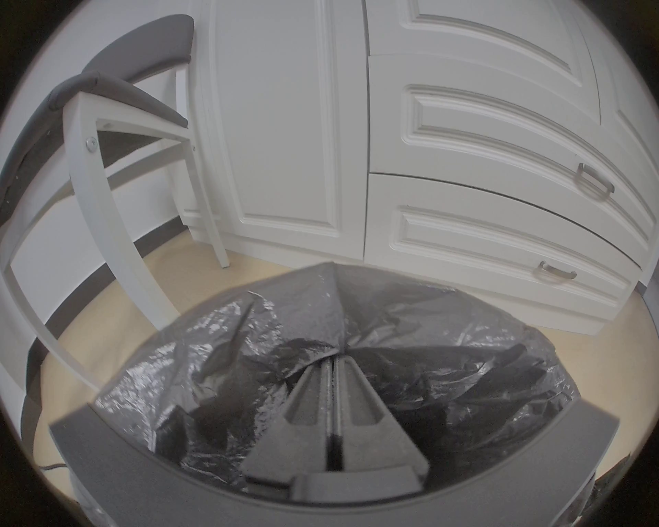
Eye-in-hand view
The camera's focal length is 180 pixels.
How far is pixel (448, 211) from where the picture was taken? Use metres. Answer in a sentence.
Measured from the camera, pixel (448, 211) is 0.246 m away.
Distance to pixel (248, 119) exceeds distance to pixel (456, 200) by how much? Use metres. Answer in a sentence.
The distance from the camera to pixel (248, 119) exceeds that to pixel (456, 200) by 0.050 m.
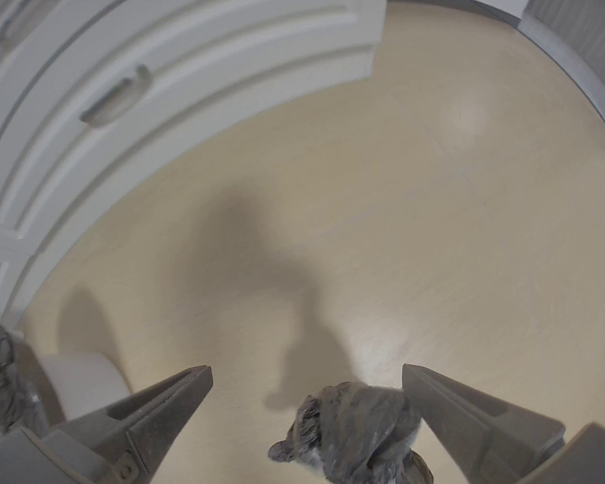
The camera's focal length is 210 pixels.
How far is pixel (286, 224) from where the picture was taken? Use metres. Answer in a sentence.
Measured from the camera, pixel (286, 224) is 0.277 m away.
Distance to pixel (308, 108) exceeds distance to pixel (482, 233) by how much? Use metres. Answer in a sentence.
The distance from the camera to pixel (308, 108) exceeds that to pixel (482, 233) by 0.086 m.
